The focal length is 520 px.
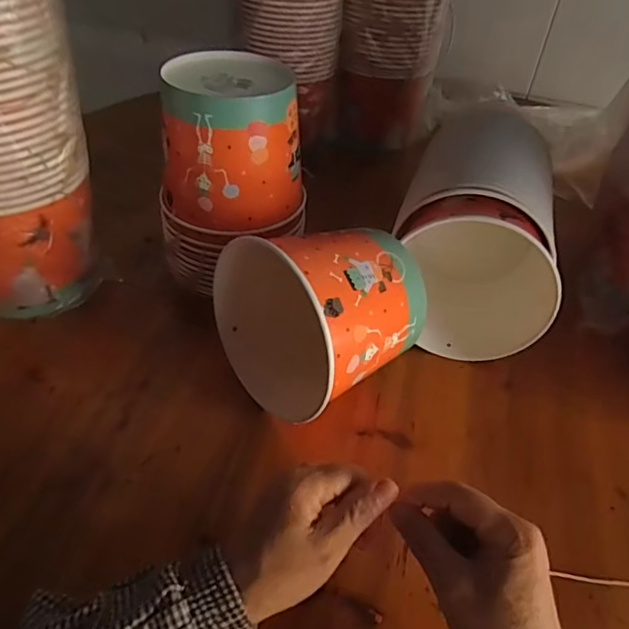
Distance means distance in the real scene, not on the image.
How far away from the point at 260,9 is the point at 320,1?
0.082 m

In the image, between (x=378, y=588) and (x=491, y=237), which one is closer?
(x=378, y=588)

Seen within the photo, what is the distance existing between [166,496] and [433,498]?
221mm

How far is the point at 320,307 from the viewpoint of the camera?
1.247ft

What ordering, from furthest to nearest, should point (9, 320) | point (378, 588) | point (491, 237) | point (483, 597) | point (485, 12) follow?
point (485, 12) > point (491, 237) > point (9, 320) > point (378, 588) > point (483, 597)

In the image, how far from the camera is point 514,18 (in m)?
1.107

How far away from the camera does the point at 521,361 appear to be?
557mm

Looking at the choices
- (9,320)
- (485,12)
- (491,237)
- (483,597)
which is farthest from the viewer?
(485,12)

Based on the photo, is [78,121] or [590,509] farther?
[78,121]

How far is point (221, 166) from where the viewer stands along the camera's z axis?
50.3cm

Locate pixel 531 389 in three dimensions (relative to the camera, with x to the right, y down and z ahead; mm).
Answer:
(219, 76, 529)

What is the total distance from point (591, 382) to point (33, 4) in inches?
23.54

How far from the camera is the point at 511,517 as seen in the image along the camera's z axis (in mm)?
284

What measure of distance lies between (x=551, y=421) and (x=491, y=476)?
0.313 feet

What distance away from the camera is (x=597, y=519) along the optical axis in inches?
16.83

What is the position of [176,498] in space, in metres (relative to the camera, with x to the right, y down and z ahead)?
(-0.110, 0.147, 0.419)

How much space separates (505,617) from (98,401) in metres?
0.376

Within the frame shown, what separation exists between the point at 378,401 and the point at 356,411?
0.027m

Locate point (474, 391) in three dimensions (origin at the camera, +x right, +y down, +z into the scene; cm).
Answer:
(16.1, 7.8, 52.7)

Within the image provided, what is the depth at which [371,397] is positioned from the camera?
1.665 ft

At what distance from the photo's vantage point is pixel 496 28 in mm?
1129

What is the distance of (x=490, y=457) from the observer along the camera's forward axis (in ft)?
1.531

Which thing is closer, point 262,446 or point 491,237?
point 262,446
